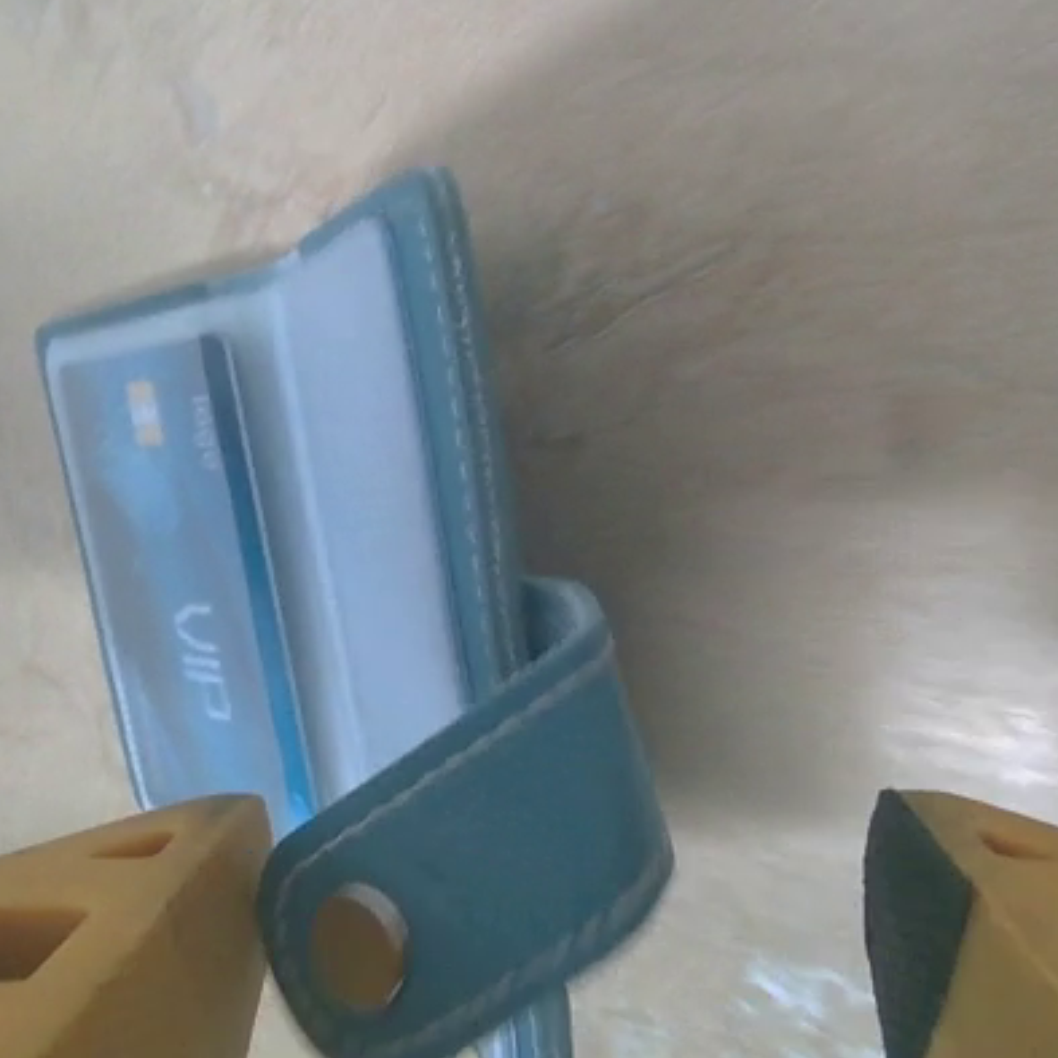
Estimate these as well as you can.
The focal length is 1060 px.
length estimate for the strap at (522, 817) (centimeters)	3.8
